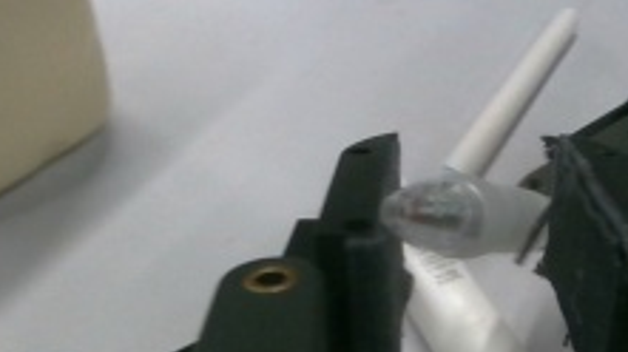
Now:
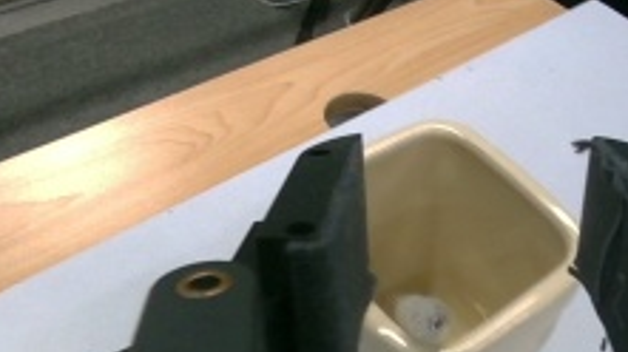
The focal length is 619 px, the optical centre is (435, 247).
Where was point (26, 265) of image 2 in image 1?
out of view
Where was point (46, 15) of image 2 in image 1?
out of view
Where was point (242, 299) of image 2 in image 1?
on the gripper
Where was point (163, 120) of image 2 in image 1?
out of view
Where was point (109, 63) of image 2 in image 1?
out of view
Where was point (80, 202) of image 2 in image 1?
out of view
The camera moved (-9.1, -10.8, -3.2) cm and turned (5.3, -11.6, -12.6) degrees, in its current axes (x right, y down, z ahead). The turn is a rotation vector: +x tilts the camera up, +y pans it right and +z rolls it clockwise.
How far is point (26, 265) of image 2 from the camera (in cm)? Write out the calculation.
Same point in image 1: out of view, so can't triangulate
Depth ≈ 30.0 cm
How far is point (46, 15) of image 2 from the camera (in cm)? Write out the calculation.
Same point in image 1: out of view, so can't triangulate
Depth ≈ 138.4 cm
